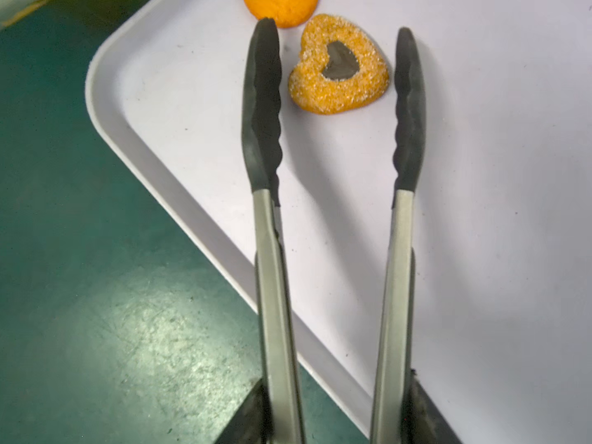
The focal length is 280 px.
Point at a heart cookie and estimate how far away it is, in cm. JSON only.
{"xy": [338, 80], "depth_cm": 14.8}
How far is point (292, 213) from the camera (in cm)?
15.1
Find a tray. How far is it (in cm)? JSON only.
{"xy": [566, 362], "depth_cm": 15.0}
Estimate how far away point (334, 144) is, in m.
0.154
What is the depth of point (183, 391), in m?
0.145
